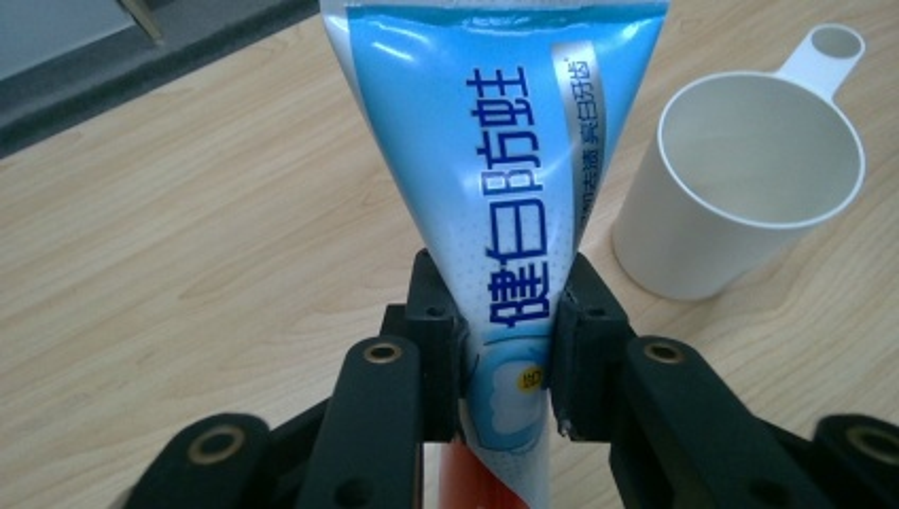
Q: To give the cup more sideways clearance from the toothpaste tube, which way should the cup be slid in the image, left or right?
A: Right.
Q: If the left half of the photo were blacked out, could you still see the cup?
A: Yes.
